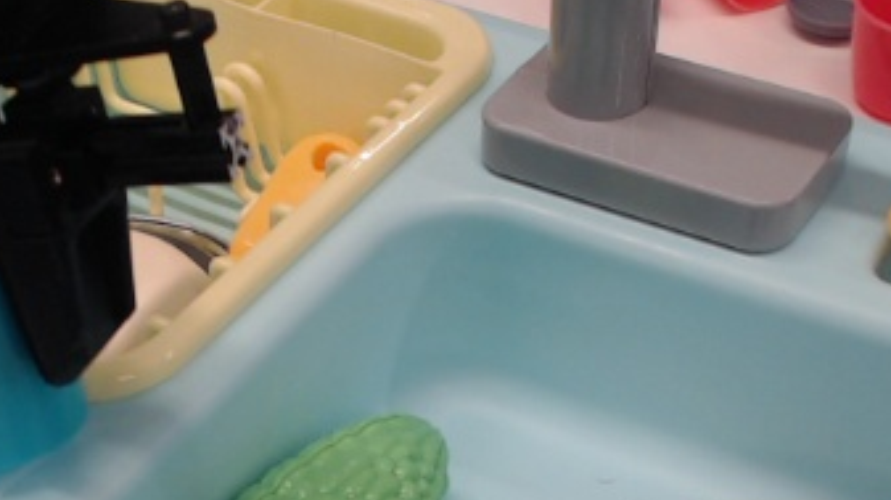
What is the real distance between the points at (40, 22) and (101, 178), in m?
0.03
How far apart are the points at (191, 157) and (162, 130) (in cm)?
0.7
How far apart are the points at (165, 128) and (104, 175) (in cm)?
1.5
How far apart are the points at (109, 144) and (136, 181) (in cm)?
0.8
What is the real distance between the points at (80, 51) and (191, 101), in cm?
2.0
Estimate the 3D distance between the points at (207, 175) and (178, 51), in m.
0.02
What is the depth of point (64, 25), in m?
0.28
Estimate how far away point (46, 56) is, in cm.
27.3
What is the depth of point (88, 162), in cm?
28.9
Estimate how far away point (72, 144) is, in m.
0.29
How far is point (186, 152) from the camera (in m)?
0.28
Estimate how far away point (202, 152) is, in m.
0.28
